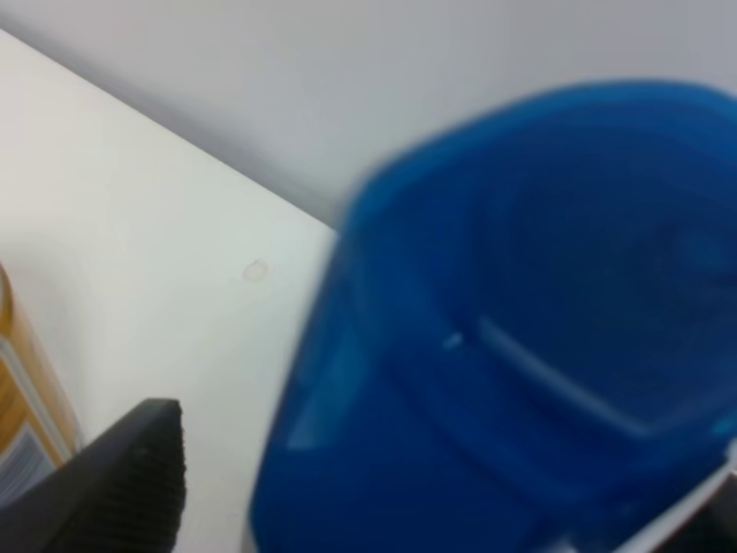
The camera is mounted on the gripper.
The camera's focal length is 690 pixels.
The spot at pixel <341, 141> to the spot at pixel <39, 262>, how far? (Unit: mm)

114

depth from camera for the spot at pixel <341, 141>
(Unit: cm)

24.8

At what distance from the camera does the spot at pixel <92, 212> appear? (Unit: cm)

25.9

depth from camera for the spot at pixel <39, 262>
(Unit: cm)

24.4

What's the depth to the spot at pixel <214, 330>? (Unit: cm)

23.3

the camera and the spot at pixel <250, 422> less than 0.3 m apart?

Yes.

